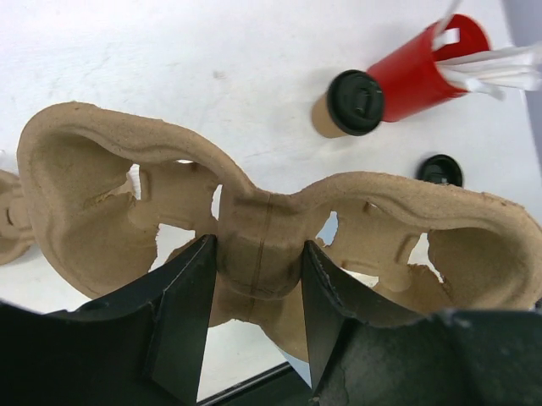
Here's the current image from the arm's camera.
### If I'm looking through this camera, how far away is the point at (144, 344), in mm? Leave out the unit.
65

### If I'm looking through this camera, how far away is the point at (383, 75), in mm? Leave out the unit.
507

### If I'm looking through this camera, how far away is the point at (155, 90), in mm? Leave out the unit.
456

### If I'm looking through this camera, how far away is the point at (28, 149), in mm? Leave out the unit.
133

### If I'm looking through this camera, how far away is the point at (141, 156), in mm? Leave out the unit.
128

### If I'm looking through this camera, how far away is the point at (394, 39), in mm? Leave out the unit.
585

